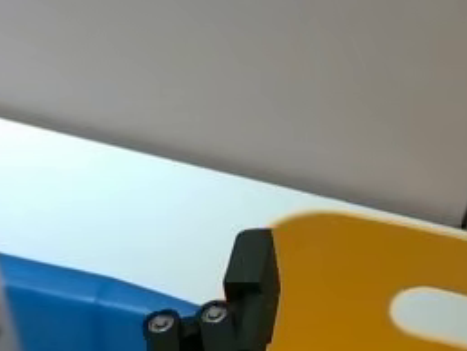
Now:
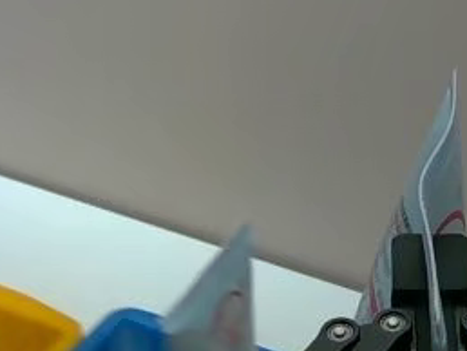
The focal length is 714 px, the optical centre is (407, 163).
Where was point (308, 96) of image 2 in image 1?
out of view
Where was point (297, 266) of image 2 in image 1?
[94, 123]
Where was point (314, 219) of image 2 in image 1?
[107, 57]
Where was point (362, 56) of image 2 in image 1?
out of view
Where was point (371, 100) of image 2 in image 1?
out of view
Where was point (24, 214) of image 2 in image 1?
out of view
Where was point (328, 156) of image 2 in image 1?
out of view
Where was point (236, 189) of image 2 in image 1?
out of view
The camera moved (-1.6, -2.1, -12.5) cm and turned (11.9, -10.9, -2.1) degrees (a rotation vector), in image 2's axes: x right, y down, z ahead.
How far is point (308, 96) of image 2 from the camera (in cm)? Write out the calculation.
Match in image 1: out of view, so can't triangulate
Depth ≈ 48.6 cm
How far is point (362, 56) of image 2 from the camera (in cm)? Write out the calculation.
Match in image 1: out of view, so can't triangulate
Depth ≈ 45.9 cm
